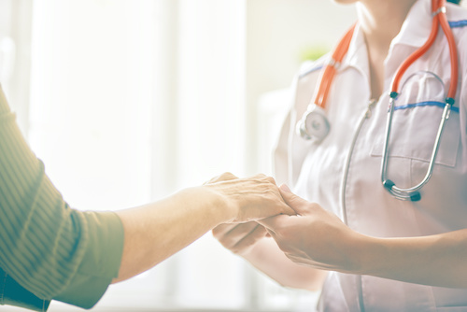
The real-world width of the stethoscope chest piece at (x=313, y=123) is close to 4.3 centimeters.
